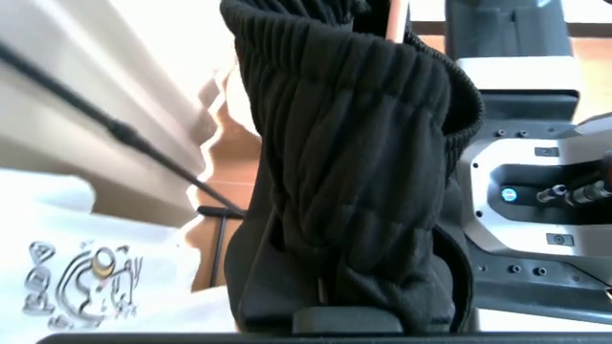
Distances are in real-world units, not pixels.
Measured point to point, the spot at x=497, y=53 and the spot at x=551, y=173 are 17.4cm apart.
Between the spot at x=497, y=53 and the spot at x=586, y=198, the more distant from the lens is the spot at x=497, y=53.
From the lens, the spot at x=551, y=173 is about 37.9cm away.
Of the spot at x=51, y=161 and the spot at x=559, y=48, the one sitting further away is the spot at x=51, y=161.
The camera sees the spot at x=52, y=39 at a depth of 61.1cm.
The segment joining the spot at x=586, y=198 and the spot at x=51, y=161 has a length of 85.5cm.
